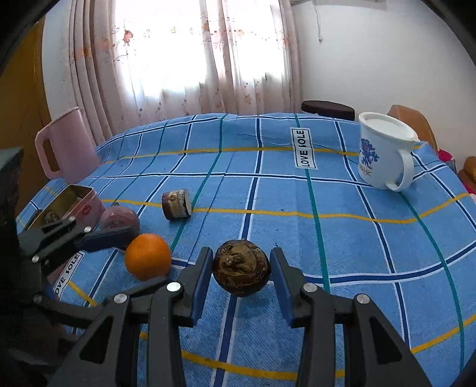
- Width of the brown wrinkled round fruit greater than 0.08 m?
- No
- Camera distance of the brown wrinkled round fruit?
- 0.108 m
